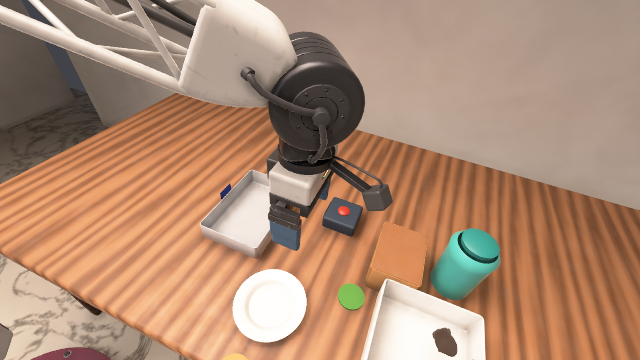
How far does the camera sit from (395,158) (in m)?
1.139

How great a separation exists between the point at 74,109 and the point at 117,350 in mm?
2288

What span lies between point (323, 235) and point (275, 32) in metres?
0.677

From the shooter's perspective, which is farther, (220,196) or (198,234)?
(220,196)

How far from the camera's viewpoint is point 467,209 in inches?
37.76

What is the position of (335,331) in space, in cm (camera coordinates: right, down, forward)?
(3.5, 34.4, 63.8)

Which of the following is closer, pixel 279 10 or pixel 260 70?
pixel 260 70

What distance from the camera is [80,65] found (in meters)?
1.988

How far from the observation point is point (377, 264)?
0.670 metres

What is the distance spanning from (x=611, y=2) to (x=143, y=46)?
2094 millimetres

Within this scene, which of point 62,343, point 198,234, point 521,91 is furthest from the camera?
point 62,343

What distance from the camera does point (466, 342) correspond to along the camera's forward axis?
2.094 feet

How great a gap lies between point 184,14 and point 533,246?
1.052 meters

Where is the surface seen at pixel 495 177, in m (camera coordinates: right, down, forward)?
(0.687, -0.010, 1.101)

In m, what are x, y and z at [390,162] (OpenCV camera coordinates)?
(0.280, -0.069, 1.117)

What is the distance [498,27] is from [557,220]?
695 mm

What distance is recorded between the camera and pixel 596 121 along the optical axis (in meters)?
1.038

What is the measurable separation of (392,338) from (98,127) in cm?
273.1

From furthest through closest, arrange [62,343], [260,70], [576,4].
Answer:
[62,343], [576,4], [260,70]

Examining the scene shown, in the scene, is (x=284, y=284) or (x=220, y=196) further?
(x=220, y=196)

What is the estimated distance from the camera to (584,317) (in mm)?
711

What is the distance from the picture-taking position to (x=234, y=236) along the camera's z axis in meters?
0.799

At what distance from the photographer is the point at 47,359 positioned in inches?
43.62
